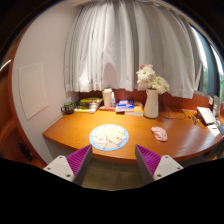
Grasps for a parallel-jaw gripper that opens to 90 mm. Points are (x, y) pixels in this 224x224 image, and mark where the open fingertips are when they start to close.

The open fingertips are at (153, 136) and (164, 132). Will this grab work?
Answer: Yes

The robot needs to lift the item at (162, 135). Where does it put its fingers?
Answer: [[156, 139], [167, 135]]

